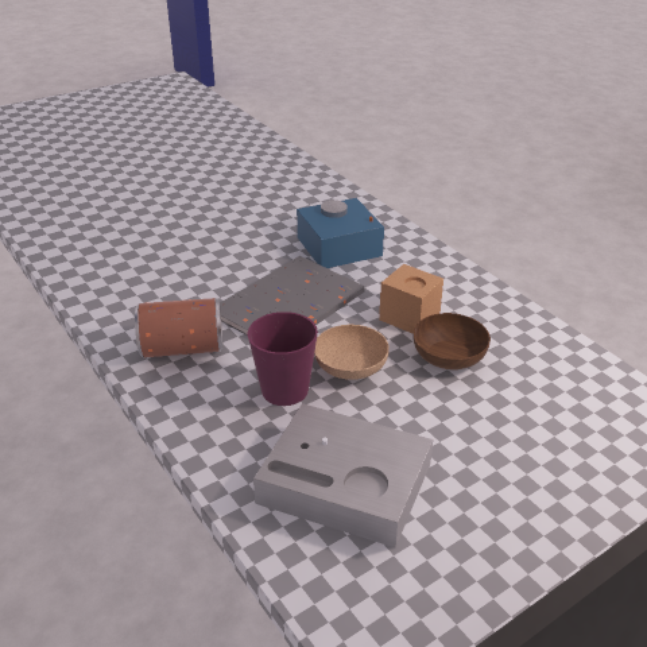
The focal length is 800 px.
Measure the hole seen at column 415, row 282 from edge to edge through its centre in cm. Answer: 3.2
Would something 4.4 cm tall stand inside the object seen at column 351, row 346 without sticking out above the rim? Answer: nope
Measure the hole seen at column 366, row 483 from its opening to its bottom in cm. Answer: 0.9
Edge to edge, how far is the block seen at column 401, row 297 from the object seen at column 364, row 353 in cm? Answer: 6.3
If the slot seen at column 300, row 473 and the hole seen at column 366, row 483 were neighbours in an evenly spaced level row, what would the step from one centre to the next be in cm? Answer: 7.4
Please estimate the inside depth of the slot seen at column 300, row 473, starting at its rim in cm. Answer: 1.1
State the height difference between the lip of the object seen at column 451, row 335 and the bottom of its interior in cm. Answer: 3.3
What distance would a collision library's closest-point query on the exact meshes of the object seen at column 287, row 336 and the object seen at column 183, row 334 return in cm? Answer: 7.1
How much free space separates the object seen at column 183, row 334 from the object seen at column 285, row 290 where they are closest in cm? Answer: 2.1
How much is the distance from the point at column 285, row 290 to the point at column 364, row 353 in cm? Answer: 18.8
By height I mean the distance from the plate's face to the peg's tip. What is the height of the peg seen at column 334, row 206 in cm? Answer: 1.0
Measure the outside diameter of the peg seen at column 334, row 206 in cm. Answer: 4.4
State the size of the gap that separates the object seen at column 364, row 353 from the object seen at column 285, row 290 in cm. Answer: 5.1
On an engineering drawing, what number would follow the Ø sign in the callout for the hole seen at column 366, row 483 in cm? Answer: 4.9
